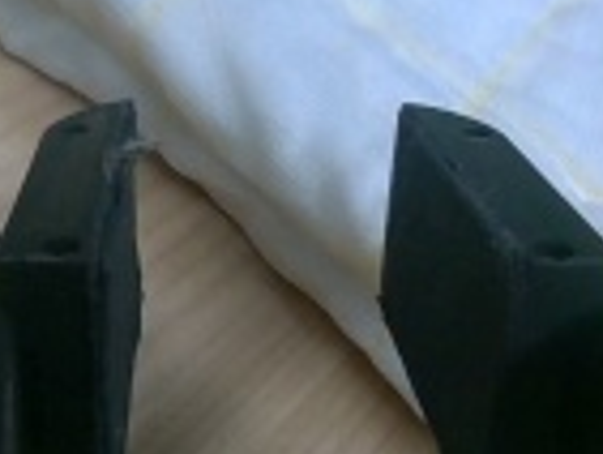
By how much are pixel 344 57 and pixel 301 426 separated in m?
0.055

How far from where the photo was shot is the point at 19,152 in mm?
143

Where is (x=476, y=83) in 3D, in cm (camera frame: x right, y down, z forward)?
(2.8, -2.4, 15.5)

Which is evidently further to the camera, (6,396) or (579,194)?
(579,194)

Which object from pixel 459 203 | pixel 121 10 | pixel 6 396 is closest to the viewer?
pixel 6 396

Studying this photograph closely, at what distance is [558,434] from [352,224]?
0.044 metres

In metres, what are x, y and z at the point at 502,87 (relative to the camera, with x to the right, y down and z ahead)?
(0.032, -0.023, 0.156)

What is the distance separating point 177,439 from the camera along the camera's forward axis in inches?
5.09

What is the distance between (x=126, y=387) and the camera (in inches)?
3.51

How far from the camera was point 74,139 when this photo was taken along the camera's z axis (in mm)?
93

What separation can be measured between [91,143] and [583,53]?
10.4cm

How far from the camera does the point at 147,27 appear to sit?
0.137 metres

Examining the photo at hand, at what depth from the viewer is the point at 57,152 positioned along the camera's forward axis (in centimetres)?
9.0

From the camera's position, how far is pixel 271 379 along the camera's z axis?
0.139m

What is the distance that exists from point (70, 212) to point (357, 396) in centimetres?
7.4

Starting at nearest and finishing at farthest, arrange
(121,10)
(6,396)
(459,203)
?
(6,396) → (459,203) → (121,10)

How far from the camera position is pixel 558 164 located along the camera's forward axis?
0.150m

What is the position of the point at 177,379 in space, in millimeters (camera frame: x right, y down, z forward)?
(-18, 22, 134)

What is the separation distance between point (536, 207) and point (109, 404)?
0.040 m

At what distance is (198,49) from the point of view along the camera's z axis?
13.7 cm

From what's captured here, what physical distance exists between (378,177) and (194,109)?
31mm

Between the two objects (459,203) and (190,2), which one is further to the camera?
(190,2)

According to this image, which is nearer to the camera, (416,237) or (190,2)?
(416,237)
